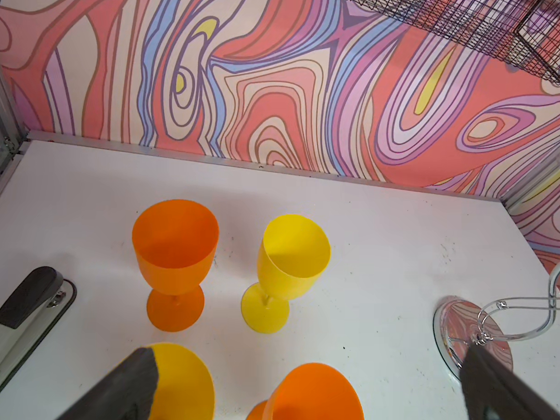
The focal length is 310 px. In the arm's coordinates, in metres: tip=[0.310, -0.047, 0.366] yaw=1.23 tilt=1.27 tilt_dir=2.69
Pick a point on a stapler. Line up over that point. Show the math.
Stapler: at (34, 308)
Going straight down, the gripper lands: below the picture
Error right in the picture ≈ -0.203 m
Error up in the picture ≈ 0.127 m
Picture right, in the arm's axes = (cos(yaw), sin(yaw)) = (cos(1.23), sin(1.23)) = (0.334, 0.942)
Picture up, in the arm's axes = (-sin(yaw), cos(yaw)) = (-0.942, 0.334)
Move = error right * picture right + error up * picture up = -0.203 * (0.334, 0.942) + 0.127 * (-0.942, 0.334) = (-0.187, -0.149) m
New position = tip + move = (0.310, -0.047) + (-0.187, -0.149) = (0.123, -0.196) m
Length of the move = sqrt((-0.187)^2 + (-0.149)^2) = 0.239 m
Lined up before the move (within 0.02 m)? 0.239 >= 0.02, so no
